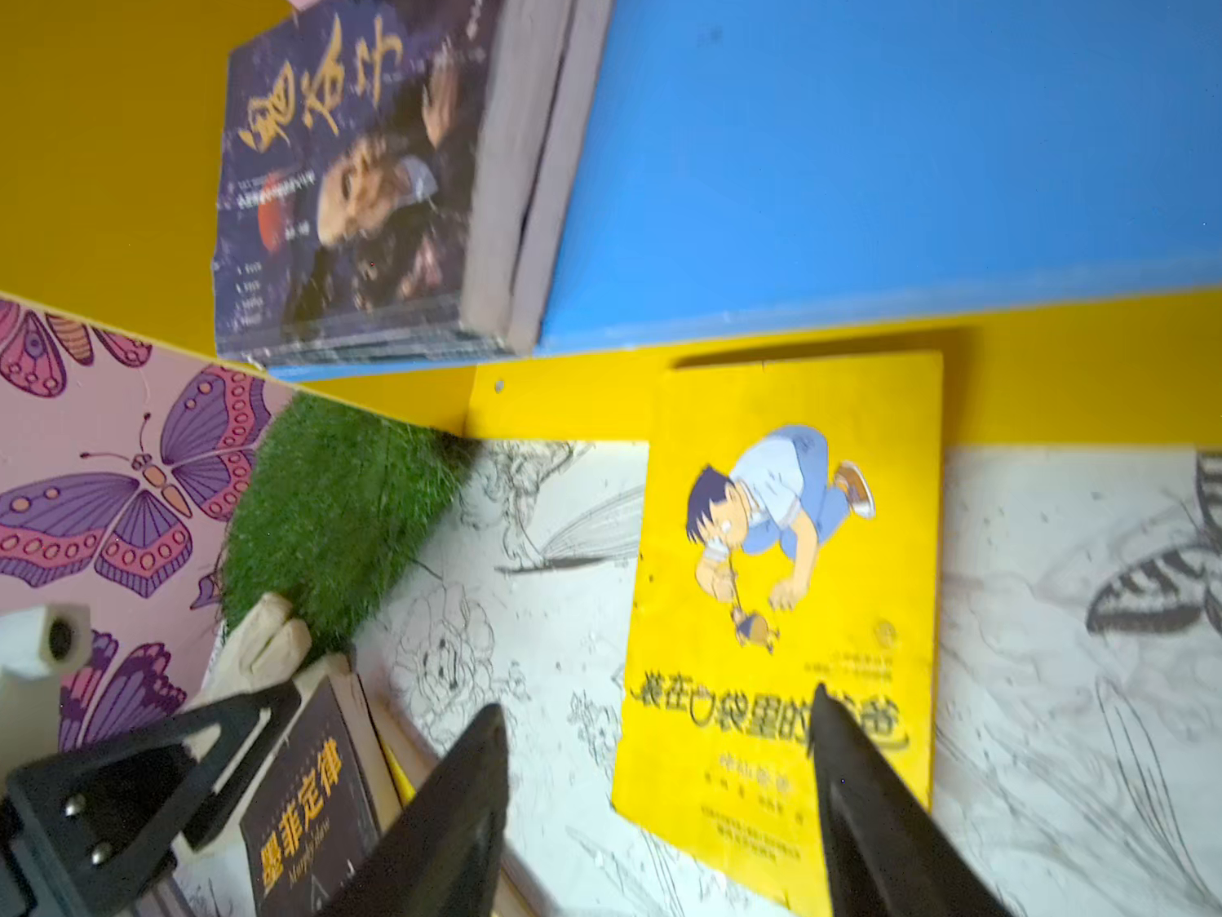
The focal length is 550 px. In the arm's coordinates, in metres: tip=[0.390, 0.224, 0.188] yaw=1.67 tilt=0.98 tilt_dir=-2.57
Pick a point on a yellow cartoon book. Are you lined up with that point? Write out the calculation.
Yellow cartoon book: pixel (787, 567)
Going straight down, the gripper lands at: (873, 684)
Gap right in the image ≈ -0.030 m
Gap up in the image ≈ 0.044 m
Image right, in the arm's axes = (cos(yaw), sin(yaw)) = (cos(1.67), sin(1.67)) = (-0.099, 0.995)
Image up, in the arm's axes = (-sin(yaw), cos(yaw)) = (-0.995, -0.099)
Move = gap right × image right + gap up × image up = -0.030 × (-0.099, 0.995) + 0.044 × (-0.995, -0.099) = (-0.041, -0.034) m
Target = tip + move = (0.390, 0.224) + (-0.041, -0.034) = (0.349, 0.190) m
Length of the move = √((-0.041)² + (-0.034)²) = 0.053 m
Lined up (within 0.02 m)? 0.053 ≥ 0.02, so no
